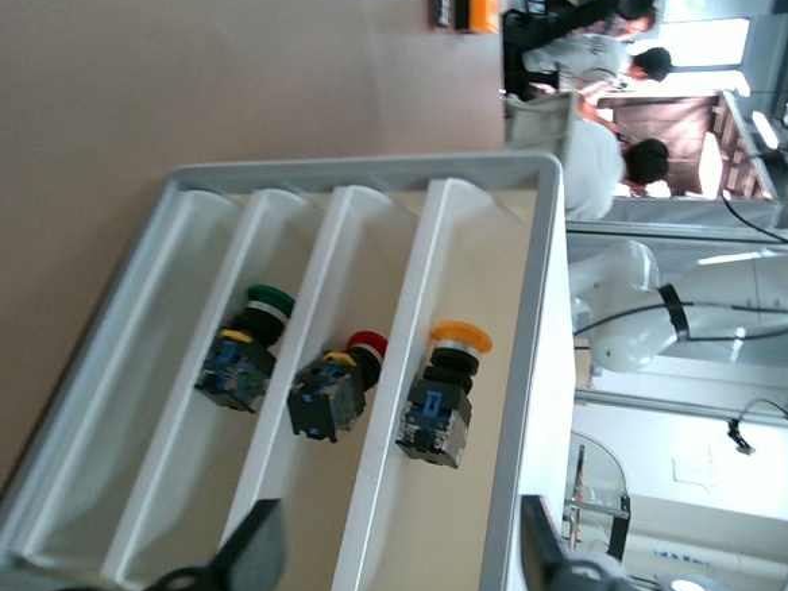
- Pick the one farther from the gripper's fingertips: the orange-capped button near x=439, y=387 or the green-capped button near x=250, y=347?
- the green-capped button
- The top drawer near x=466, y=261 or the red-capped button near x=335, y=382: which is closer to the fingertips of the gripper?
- the red-capped button
